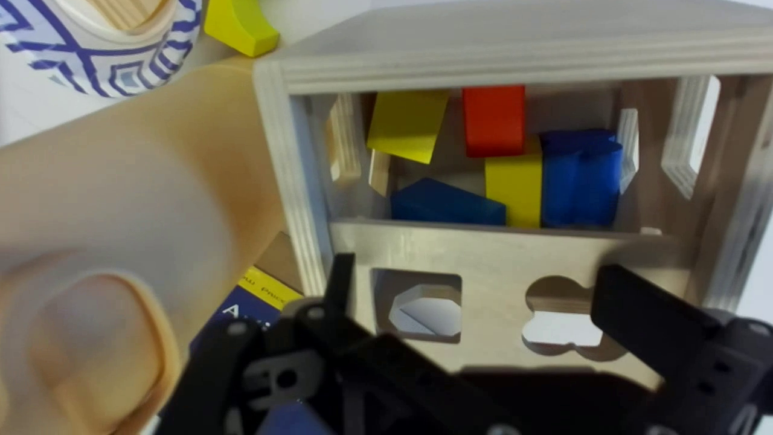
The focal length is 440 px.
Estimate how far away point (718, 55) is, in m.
0.108
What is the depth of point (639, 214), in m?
0.197
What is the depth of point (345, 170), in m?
0.189
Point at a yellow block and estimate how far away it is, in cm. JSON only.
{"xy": [409, 110], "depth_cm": 18.9}
